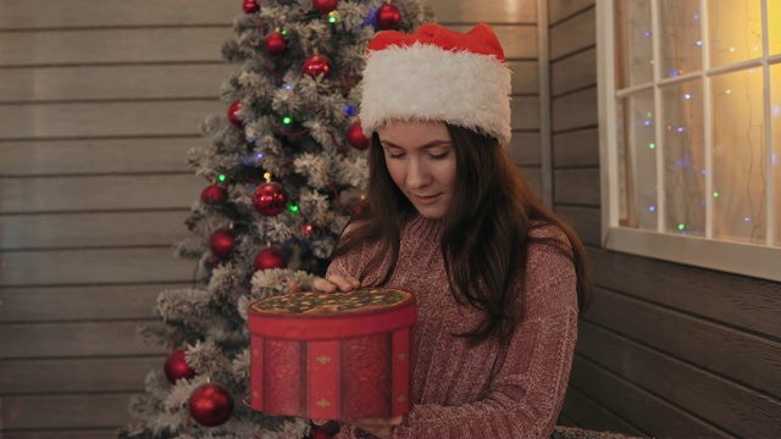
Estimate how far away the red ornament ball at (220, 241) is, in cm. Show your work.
Endpoints: (222, 228), (222, 259)
Physical size ≈ 9.6 cm
Size in pixels = 259 − 228 = 31 px
Focal length ≈ 820 px
Depth = focal length × physical size ÷ size in pixels = 820 × 9.6 ÷ 31 = 253.9 cm
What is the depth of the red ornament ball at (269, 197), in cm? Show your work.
Endpoints: (252, 199), (287, 199)
Physical size ≈ 10.0 cm
Size in pixels = 287 − 252 = 35 px
Depth = focal length × physical size ÷ size in pixels = 820 × 10.0 ÷ 35 = 234.3 cm
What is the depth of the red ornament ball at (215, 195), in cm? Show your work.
Endpoints: (200, 194), (228, 194)
Physical size ≈ 8.4 cm
Size in pixels = 228 − 200 = 28 px
Depth = focal length × physical size ÷ size in pixels = 820 × 8.4 ÷ 28 = 246.0 cm
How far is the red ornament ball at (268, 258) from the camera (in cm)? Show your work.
Endpoints: (253, 259), (286, 259)
Physical size ≈ 9.4 cm
Size in pixels = 286 − 253 = 33 px
Depth = focal length × physical size ÷ size in pixels = 820 × 9.4 ÷ 33 = 233.6 cm
